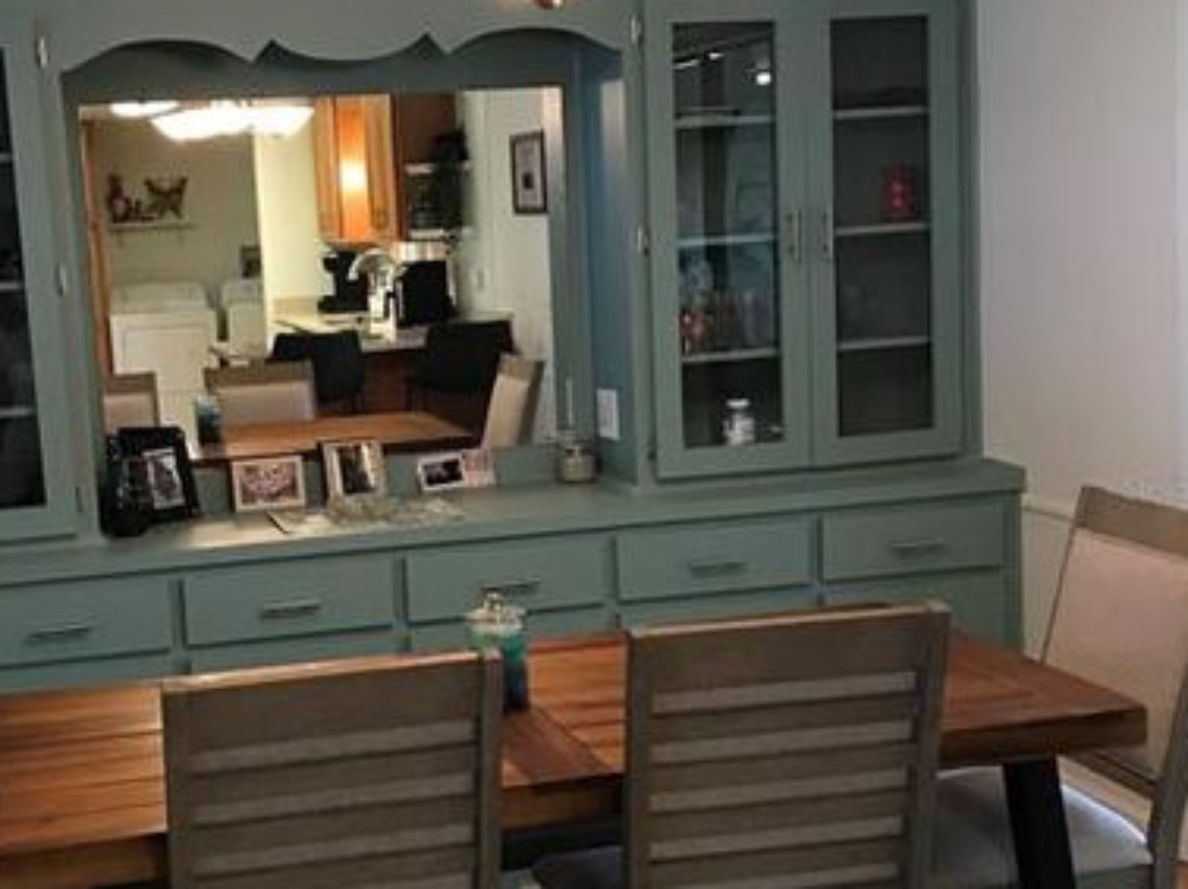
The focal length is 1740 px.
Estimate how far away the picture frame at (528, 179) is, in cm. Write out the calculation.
Edge pixels: (527, 131), (531, 217)
Real size: about 22.2 cm
Size in the image = sqrt((531 - 527)^2 + (217 - 131)^2) = 86 px
Distance from the camera = focal length * real size / size in the image = 1740 * 22.2 / 86 = 449.2 cm
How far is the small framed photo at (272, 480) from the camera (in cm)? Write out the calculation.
Edge pixels: (230, 483), (307, 484)
Real size: about 19.4 cm
Size in the image = sqrt((307 - 230)^2 + (484 - 483)^2) = 77 px
Distance from the camera = focal length * real size / size in the image = 1740 * 19.4 / 77 = 438.4 cm
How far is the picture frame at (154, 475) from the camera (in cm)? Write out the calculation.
Edge pixels: (142, 425), (142, 535)
Real size: about 27.0 cm
Size in the image = 535 - 425 = 110 px
Distance from the camera = focal length * real size / size in the image = 1740 * 27.0 / 110 = 427.1 cm
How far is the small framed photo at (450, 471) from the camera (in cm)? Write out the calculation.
Edge pixels: (415, 477), (495, 467)
Real size: about 21.0 cm
Size in the image = sqrt((495 - 415)^2 + (477 - 467)^2) = 81 px
Distance from the camera = focal length * real size / size in the image = 1740 * 21.0 / 81 = 451.1 cm
